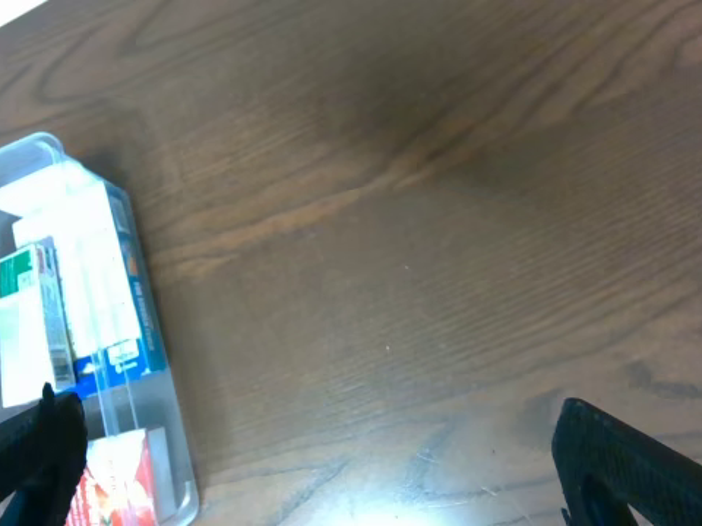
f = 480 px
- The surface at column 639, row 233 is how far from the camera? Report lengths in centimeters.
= 34.5
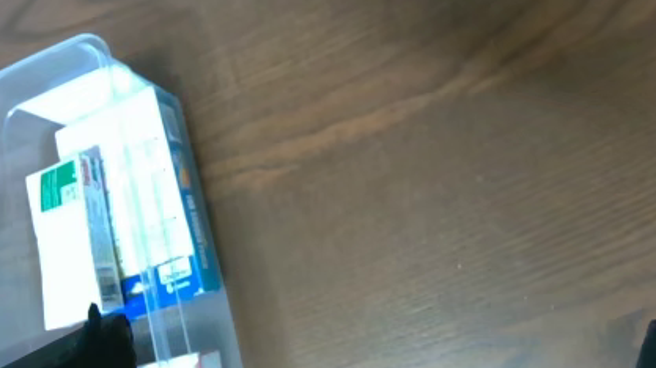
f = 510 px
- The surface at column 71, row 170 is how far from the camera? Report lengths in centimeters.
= 40.3
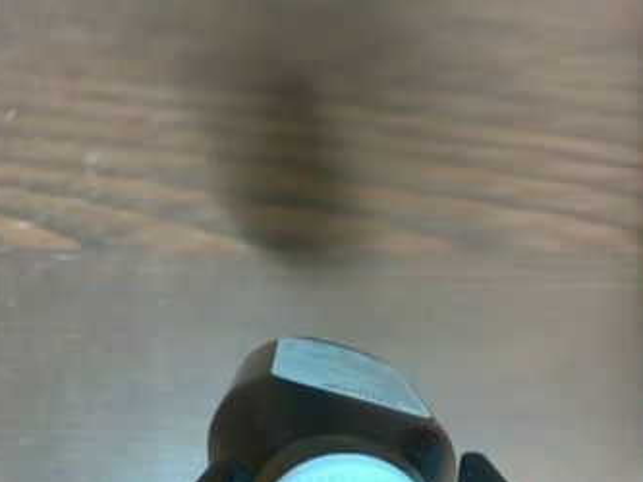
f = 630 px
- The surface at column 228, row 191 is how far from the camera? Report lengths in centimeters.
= 27.1
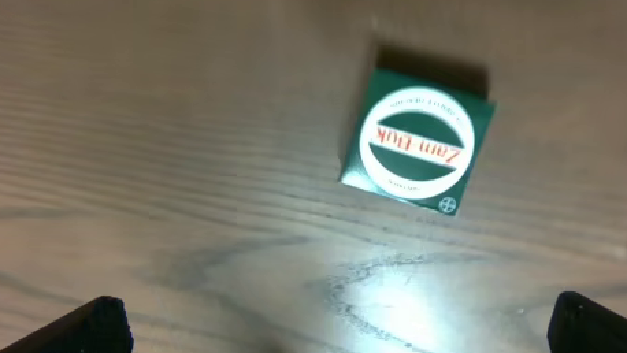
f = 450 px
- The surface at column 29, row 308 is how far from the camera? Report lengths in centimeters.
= 31.7
